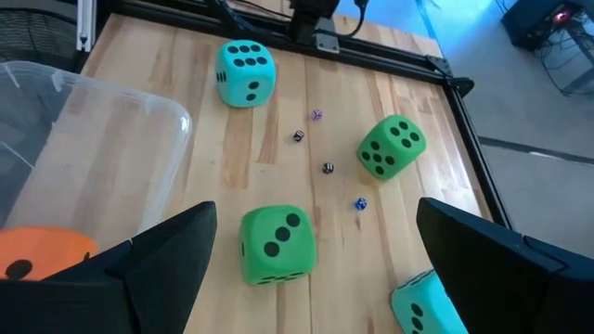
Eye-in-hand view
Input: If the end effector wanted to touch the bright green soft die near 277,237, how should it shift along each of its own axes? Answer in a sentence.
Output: Move the gripper 3.2 cm left, 14.0 cm down and 19.3 cm forward.
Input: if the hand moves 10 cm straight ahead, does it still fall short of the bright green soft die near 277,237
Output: yes
